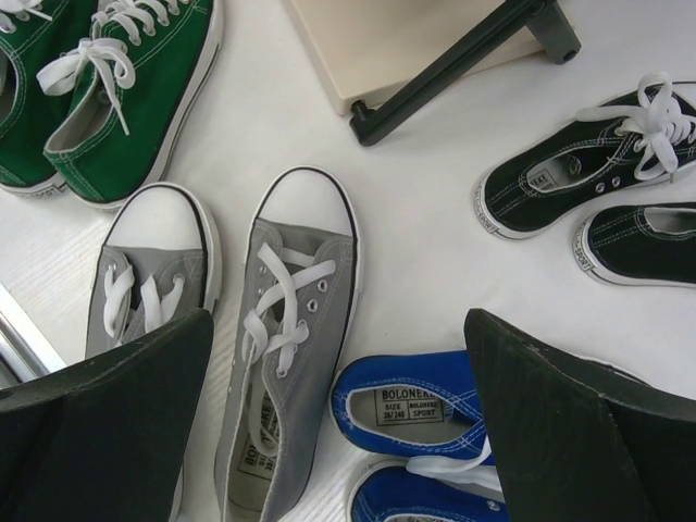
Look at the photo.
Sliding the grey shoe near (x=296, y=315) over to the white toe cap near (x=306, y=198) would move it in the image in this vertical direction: up.
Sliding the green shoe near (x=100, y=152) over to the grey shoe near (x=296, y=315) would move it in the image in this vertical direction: down.
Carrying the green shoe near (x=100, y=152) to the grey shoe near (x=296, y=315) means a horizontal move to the right in the frame.
